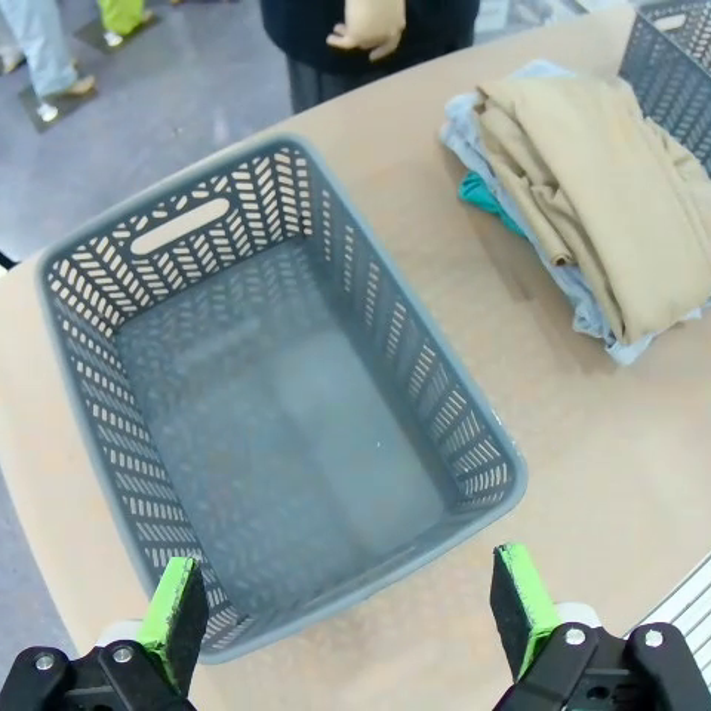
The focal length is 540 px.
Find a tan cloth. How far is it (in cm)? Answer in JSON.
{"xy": [616, 203], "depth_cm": 36.2}
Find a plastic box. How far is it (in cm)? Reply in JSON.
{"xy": [288, 430], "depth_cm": 42.6}
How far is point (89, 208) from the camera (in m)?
1.57
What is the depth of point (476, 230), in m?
0.48
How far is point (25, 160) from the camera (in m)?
1.68
